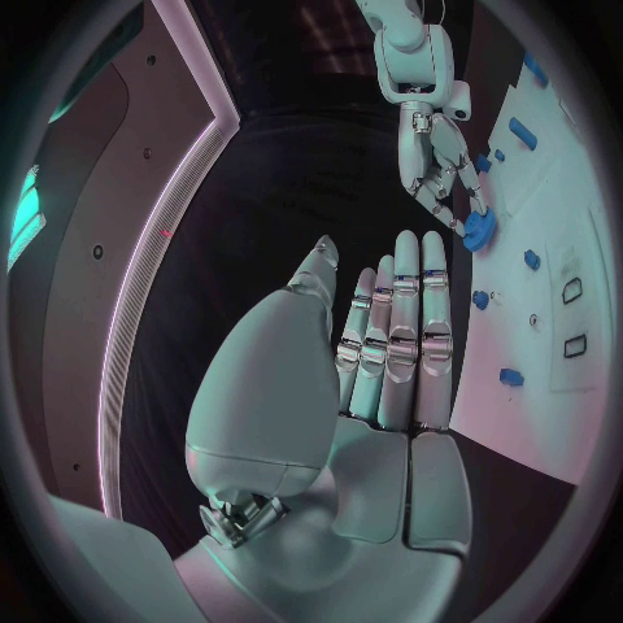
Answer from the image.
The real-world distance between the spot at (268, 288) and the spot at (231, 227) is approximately 417 millimetres.
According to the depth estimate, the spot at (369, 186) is 739 millimetres from the camera.
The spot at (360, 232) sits 695 millimetres from the camera.
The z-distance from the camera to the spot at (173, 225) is 972 millimetres.
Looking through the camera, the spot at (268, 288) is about 722 millimetres away.
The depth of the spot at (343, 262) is 678 millimetres.
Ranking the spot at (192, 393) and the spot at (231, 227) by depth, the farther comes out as the spot at (231, 227).
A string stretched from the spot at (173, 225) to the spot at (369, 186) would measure 1308 millimetres.
